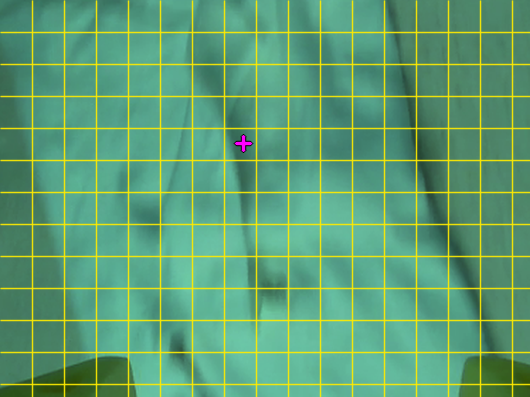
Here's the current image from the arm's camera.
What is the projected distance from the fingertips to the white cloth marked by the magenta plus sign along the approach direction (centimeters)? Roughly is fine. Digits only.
21
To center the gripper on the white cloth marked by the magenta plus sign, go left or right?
left
